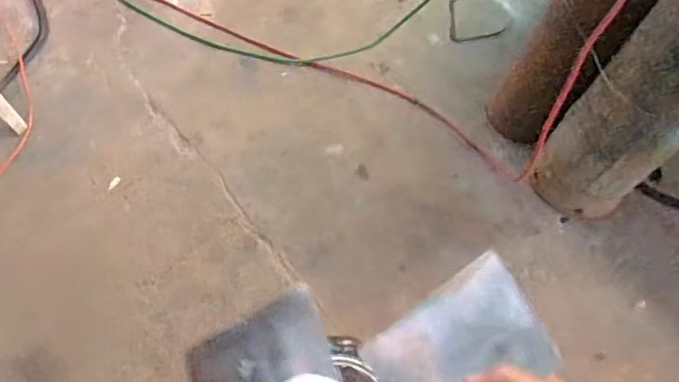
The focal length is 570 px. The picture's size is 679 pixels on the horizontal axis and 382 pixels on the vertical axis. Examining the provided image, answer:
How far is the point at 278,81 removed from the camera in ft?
6.189

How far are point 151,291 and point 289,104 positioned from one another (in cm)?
73.1

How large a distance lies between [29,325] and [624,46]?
68.61 inches

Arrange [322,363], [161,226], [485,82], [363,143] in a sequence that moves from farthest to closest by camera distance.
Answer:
[485,82]
[363,143]
[161,226]
[322,363]

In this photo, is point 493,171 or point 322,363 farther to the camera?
point 493,171

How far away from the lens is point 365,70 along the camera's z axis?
2.081m

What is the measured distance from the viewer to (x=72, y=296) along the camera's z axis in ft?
5.086

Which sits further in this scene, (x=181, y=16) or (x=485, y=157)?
(x=181, y=16)

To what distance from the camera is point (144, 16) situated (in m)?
2.055

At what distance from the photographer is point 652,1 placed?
1.418m

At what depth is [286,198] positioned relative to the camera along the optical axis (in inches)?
64.27

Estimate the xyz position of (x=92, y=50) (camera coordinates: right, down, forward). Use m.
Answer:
(-0.896, -0.508, 1.915)

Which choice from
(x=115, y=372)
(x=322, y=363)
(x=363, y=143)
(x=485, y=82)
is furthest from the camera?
(x=485, y=82)

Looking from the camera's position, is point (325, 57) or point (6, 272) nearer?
point (6, 272)

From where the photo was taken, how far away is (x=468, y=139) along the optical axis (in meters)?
1.892

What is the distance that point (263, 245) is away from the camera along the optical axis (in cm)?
158.4

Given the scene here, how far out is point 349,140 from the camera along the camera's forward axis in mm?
1819

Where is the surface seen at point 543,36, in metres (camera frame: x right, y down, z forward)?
(0.610, -0.478, 1.831)

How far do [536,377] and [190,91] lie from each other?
1.639 m

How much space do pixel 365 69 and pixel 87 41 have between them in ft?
3.372

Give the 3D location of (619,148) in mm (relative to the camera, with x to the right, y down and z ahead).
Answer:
(756, -127, 1715)

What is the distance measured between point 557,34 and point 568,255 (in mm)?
647

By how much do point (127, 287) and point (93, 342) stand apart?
0.548 ft
